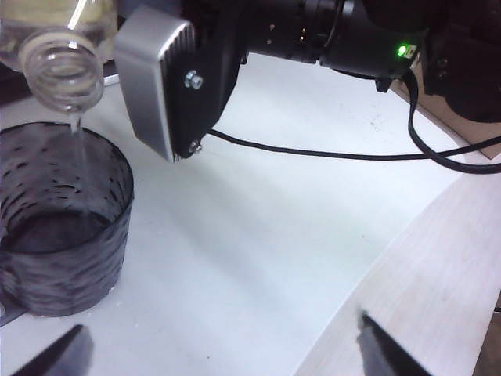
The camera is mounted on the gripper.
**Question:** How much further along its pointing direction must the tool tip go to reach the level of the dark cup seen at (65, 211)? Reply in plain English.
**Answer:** The along-axis distance from the fingertips to the dark cup seen at (65, 211) works out to 15.3 centimeters.

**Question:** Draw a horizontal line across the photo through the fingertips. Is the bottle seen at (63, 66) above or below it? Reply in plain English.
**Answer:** In the photo, the bottle seen at (63, 66) is above the fingertips.

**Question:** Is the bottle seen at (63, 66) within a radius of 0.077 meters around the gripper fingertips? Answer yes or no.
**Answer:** No.

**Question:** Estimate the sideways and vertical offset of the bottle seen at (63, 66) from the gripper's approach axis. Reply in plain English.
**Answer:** The alignment correction needed for the bottle seen at (63, 66) in the tool frame is 6.5 centimeters to the left and 5.4 centimeters up.

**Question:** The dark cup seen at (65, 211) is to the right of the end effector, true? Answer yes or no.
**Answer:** No.

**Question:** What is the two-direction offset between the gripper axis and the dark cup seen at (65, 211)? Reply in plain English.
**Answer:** The alignment correction needed for the dark cup seen at (65, 211) in the gripper's frame is 13.1 centimeters to the left and 6.1 centimeters down.

